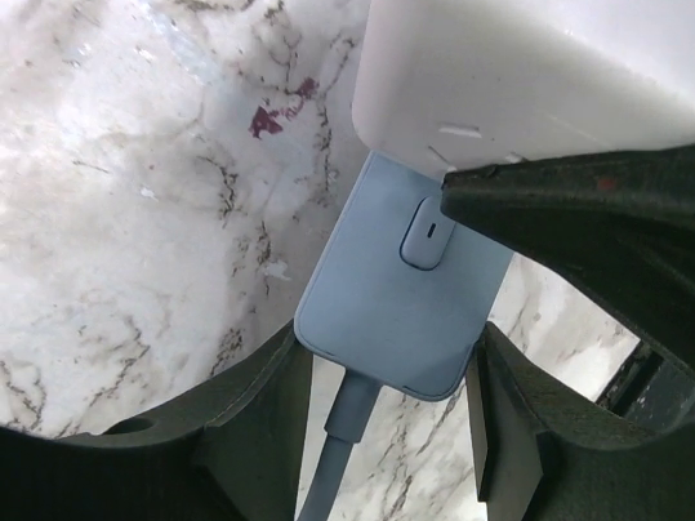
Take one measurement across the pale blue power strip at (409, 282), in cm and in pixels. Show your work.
Actual span ≈ 4.3 cm
Edge pixels: (328, 244), (487, 319)
Span in the image = sqrt((487 - 328)^2 + (319 - 244)^2) = 176 px
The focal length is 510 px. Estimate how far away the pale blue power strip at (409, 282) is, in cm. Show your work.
Depth = focal length * actual span / span in the image = 510 * 4.3 / 176 = 12.5 cm
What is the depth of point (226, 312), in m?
0.161
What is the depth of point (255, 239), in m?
0.159
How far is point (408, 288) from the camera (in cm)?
12.2
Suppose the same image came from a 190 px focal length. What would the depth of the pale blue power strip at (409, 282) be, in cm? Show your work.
Depth = focal length * actual span / span in the image = 190 * 4.3 / 176 = 4.6 cm
